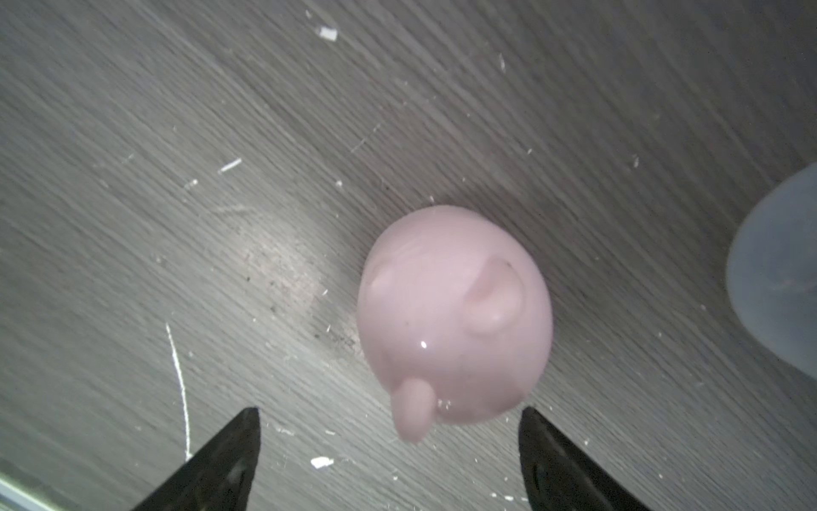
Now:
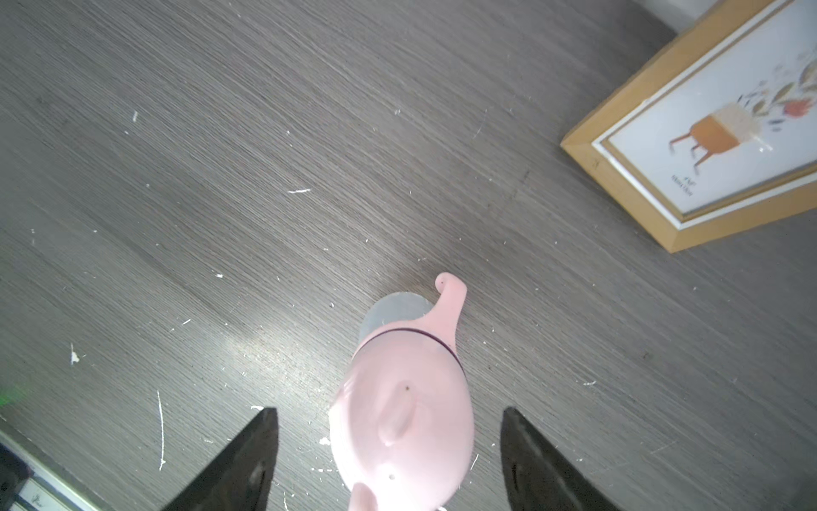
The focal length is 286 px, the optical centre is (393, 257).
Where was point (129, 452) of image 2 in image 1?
[117, 433]
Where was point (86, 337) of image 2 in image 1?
out of view
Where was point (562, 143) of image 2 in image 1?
out of view
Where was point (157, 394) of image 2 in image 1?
[167, 331]
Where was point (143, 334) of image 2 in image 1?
[114, 186]
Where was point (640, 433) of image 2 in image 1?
out of view
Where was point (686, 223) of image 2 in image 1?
out of view
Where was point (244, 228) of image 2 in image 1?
out of view
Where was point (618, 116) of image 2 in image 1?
out of view
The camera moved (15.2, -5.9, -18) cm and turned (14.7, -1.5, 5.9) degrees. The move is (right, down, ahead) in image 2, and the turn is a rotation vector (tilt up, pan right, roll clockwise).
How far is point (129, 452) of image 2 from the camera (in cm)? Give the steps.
In image 1: (117, 433)
Lens distortion: small, but non-square pixels can throw off triangulation
Depth by eye ≈ 30.0 cm
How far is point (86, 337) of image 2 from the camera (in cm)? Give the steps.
In image 1: out of view, so can't triangulate
Depth by eye ≈ 30.1 cm
